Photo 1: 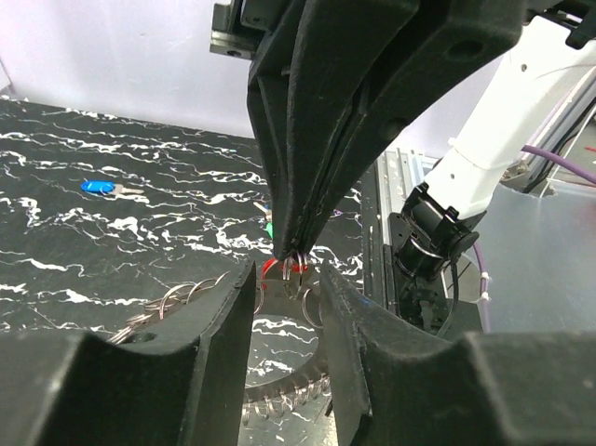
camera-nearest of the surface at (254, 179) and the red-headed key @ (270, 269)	the red-headed key @ (270, 269)
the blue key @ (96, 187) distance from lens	22.3 inches
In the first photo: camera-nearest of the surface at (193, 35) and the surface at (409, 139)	the surface at (193, 35)
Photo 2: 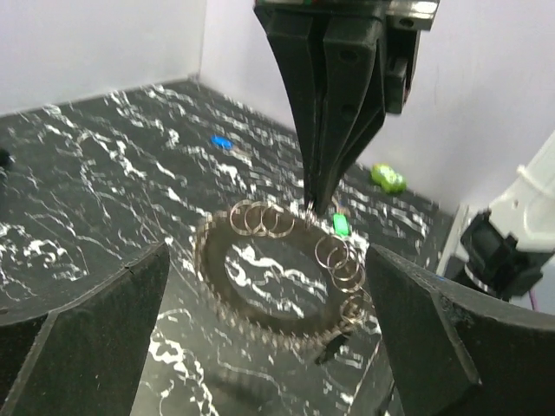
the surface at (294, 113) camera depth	7.5 inches
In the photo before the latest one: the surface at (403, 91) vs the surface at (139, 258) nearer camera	the surface at (403, 91)
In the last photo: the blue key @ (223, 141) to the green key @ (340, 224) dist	11.6 inches
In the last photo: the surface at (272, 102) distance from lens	33.3 inches
